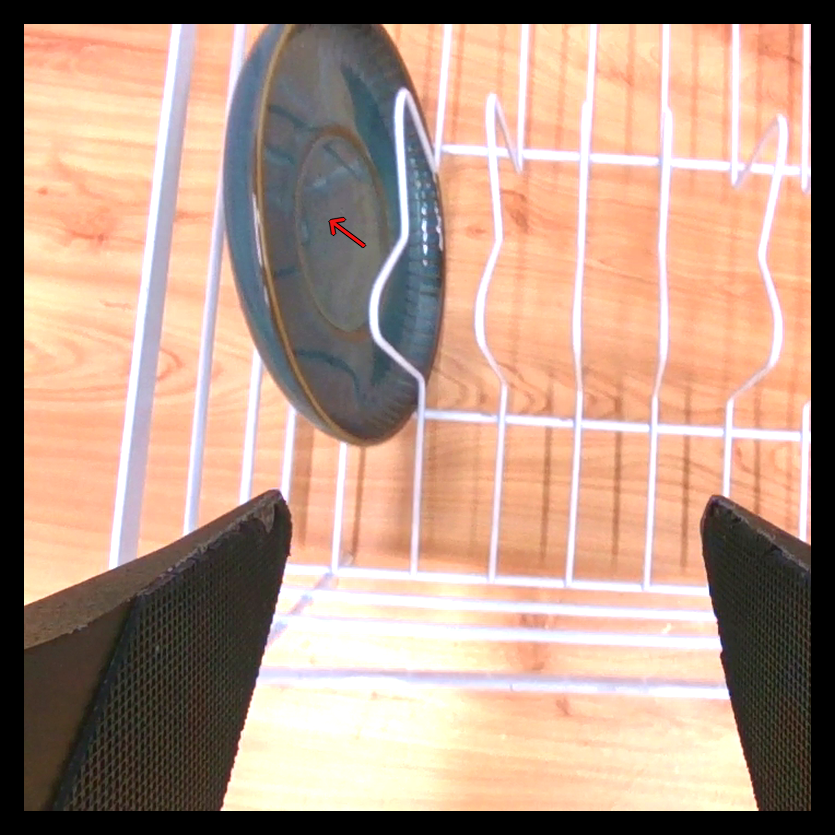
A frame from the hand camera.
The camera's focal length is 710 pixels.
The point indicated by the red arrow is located 118 millimeters from the end effector's fingertips.
